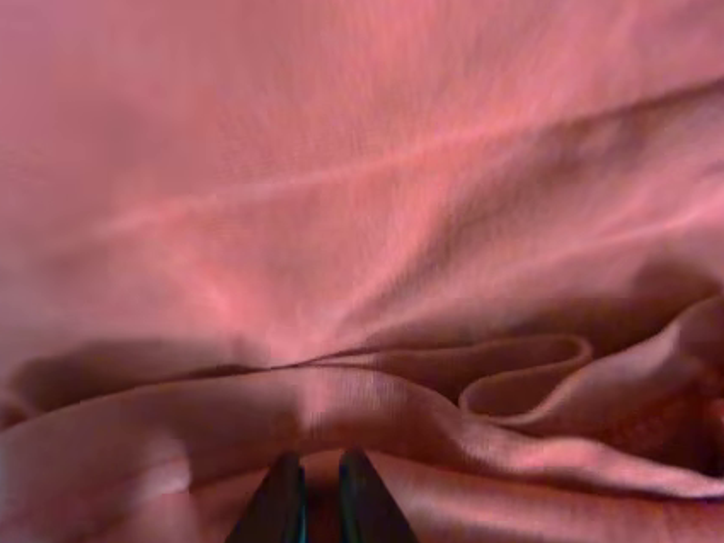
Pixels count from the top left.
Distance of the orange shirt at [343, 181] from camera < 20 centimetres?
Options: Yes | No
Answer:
Yes
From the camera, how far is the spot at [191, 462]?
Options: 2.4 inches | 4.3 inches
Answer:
4.3 inches
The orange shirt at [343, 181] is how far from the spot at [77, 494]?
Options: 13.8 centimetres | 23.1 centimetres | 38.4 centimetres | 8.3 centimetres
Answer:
8.3 centimetres
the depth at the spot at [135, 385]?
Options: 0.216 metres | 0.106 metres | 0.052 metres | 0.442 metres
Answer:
0.106 metres
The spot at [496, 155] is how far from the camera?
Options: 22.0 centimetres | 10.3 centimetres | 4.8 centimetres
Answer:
10.3 centimetres
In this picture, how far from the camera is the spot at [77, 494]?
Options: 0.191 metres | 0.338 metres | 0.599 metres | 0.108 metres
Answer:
0.108 metres
